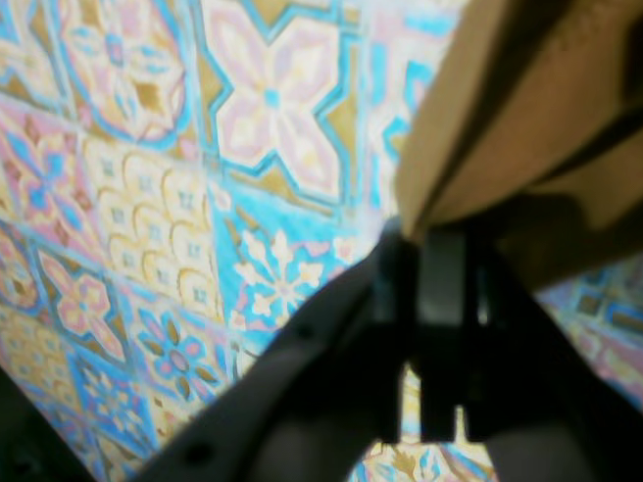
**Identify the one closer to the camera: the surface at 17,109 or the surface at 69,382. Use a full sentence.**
Of the surface at 17,109 and the surface at 69,382, the lower depth value goes to the surface at 17,109.

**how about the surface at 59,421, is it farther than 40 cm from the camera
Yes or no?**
Yes

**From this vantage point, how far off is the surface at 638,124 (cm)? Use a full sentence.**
The surface at 638,124 appears at a camera distance of 12.1 cm.

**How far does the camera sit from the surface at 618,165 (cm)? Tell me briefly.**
The depth at the surface at 618,165 is 12.7 cm.

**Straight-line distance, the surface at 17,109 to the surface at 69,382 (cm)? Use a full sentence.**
The distance separating the surface at 17,109 and the surface at 69,382 is roughly 23.4 cm.

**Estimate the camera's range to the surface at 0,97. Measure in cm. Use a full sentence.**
From where the picture was taken, the surface at 0,97 is about 36.1 cm away.

